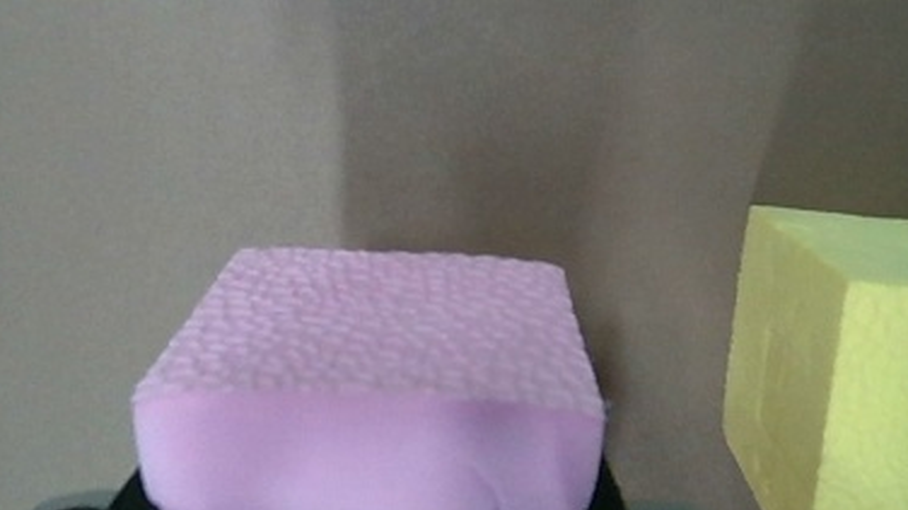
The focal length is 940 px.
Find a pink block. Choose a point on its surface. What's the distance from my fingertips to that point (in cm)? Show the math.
Where the fingertips would meet: at (386, 478), depth: about 16.4 cm
Pink block: at (370, 429), depth: about 11.4 cm
Ahead = object depth - fingertip depth = 11.4 - 16.4 = -5.0 cm
Right of the fingertips: about 0.1 cm
Down from the fingertips: about -2.5 cm
Distance = sqrt(ahead^2 + right^2 + down^2) = sqrt((-5.0)^2 + 0.1^2 + (-2.5)^2) = 5.6 cm
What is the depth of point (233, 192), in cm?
23.1
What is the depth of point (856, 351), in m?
0.168
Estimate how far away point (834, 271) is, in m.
0.174
